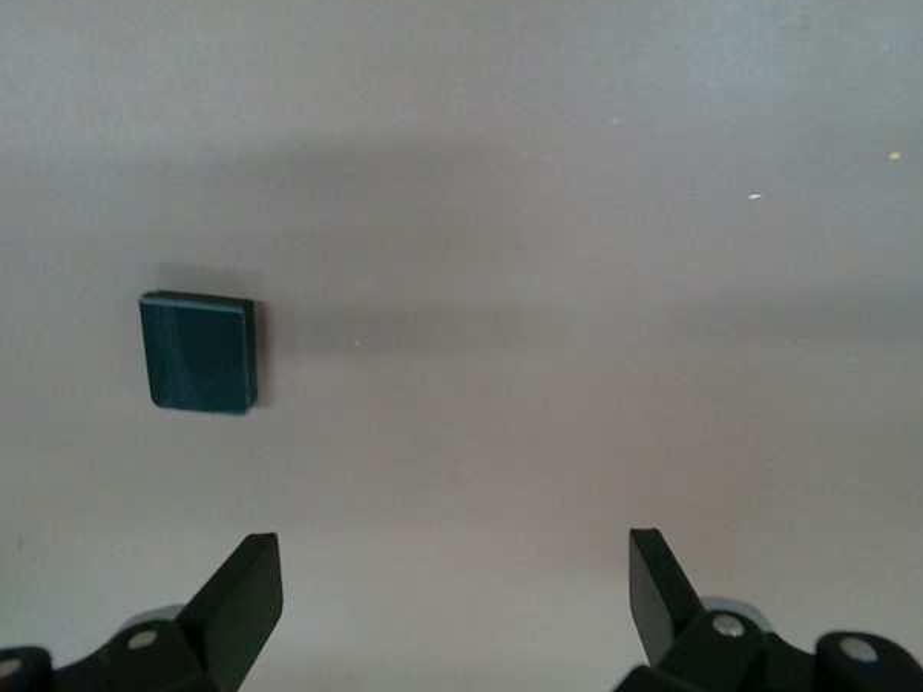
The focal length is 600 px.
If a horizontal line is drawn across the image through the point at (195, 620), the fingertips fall above it.
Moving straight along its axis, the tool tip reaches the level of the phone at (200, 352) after 0.24 metres.
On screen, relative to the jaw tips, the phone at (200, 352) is higher.
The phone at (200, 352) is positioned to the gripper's left.
